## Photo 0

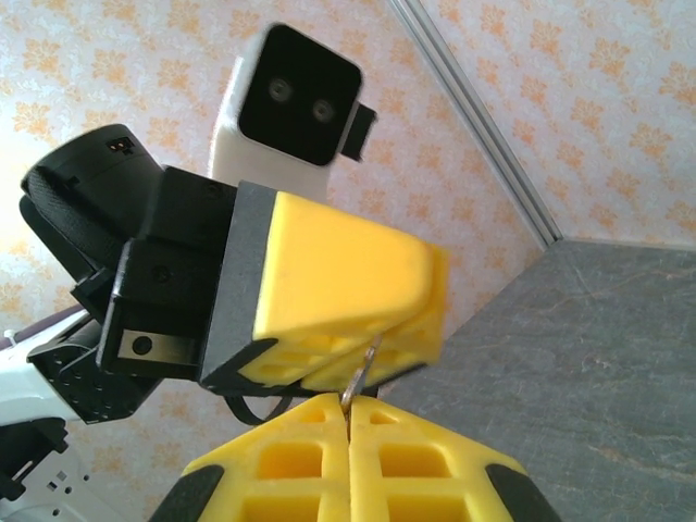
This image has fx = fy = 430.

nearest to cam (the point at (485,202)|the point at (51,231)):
The point at (51,231).
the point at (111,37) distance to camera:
65.9 cm.
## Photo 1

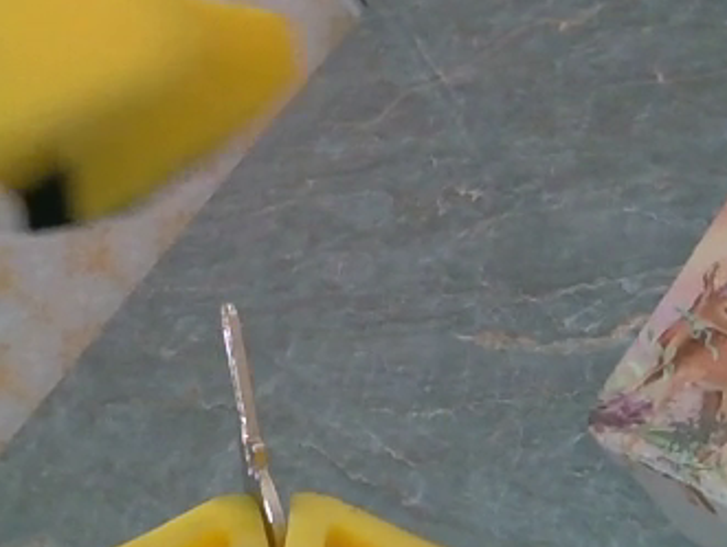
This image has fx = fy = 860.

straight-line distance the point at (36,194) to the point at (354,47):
67.5 cm.
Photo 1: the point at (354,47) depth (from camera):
82.2 cm.
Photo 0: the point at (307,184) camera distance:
16.9 cm.
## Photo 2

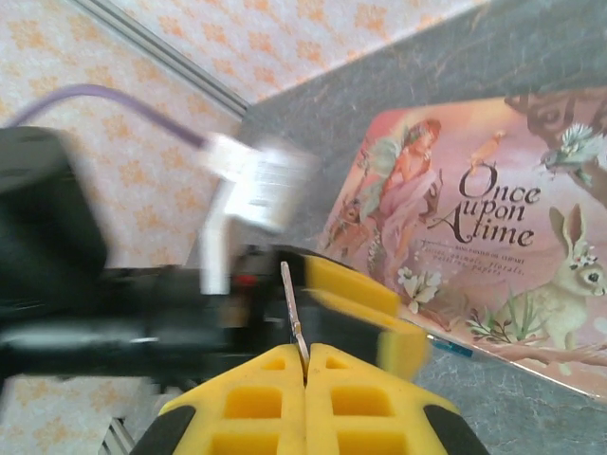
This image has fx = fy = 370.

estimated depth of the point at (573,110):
23.3 cm.
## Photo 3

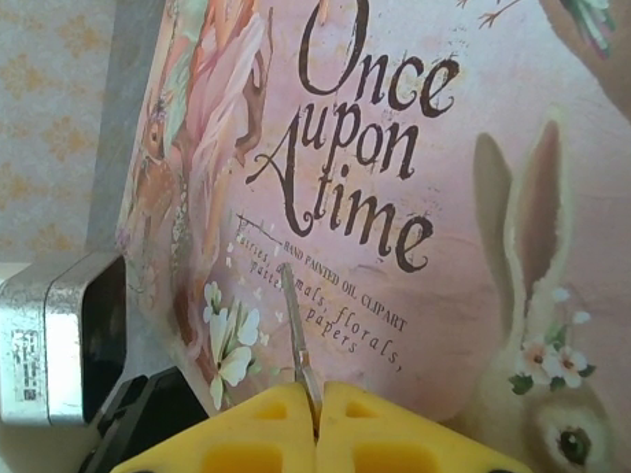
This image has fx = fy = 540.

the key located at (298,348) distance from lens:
12.1 cm.
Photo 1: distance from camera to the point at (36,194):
18.1 cm.
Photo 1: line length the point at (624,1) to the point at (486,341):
29.2 cm.
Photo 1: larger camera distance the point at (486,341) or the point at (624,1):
The point at (624,1).
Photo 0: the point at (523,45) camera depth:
62.6 cm.
